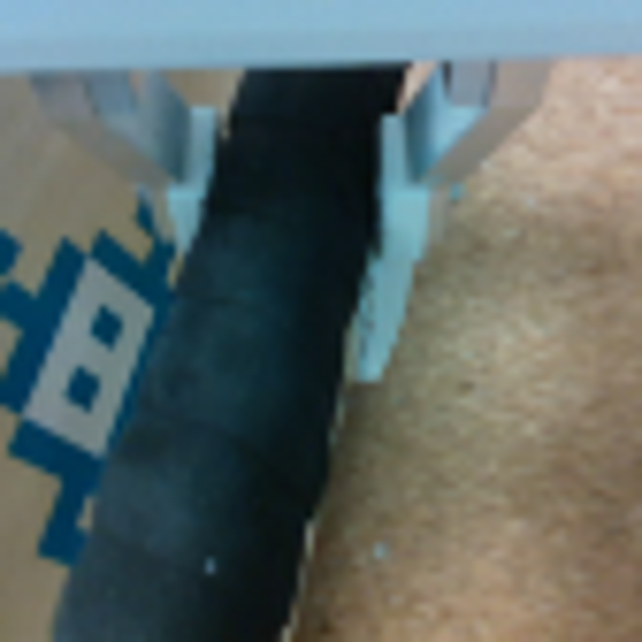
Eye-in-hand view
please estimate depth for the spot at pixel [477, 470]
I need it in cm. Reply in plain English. Seen from the camera, the spot at pixel [477, 470] lies at a depth of 25.4 cm.
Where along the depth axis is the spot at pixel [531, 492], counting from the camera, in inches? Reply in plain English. From where the picture was taken, the spot at pixel [531, 492] is about 9.6 in away.
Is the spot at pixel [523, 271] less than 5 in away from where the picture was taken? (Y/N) N
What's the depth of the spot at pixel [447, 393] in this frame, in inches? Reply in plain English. The estimated depth of the spot at pixel [447, 393] from the camera is 10.7 in.
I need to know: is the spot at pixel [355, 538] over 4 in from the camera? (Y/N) Y
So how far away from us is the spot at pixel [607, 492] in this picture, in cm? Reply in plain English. Along the camera's viewing axis, the spot at pixel [607, 492] is 23.6 cm out.
